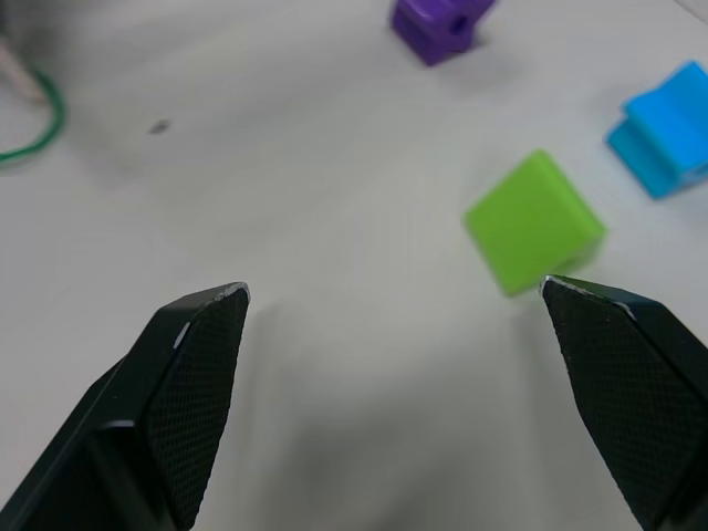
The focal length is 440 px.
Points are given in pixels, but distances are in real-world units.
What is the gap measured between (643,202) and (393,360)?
0.104 meters

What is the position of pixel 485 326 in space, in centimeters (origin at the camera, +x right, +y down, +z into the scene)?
(3.7, 1.9, 12.2)

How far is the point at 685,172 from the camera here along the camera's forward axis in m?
0.131

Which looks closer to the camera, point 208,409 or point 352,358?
point 208,409

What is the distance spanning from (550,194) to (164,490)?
0.105 metres

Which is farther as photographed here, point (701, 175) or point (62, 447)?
point (701, 175)

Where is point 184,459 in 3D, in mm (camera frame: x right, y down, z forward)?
(-26, 30, 65)

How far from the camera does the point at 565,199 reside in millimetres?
108

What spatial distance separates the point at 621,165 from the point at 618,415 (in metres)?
0.111

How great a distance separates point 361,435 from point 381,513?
0.018 meters

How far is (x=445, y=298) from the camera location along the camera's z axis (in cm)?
12.6

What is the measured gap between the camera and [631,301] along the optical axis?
0.074 metres

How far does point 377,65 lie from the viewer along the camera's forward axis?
0.169 meters

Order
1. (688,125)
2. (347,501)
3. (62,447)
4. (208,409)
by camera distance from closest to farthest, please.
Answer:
(62,447)
(208,409)
(347,501)
(688,125)

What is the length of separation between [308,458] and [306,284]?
0.150 ft

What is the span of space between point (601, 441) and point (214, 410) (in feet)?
0.234

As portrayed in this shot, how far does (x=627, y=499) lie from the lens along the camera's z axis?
72mm

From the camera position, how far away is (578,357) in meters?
0.087

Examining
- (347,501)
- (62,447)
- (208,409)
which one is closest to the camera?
(62,447)

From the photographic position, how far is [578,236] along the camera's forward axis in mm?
105

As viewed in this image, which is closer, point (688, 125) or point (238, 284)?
point (238, 284)

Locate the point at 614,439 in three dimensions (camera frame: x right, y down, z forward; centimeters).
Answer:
(4.6, 3.1, 7.5)

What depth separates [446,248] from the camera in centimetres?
13.4
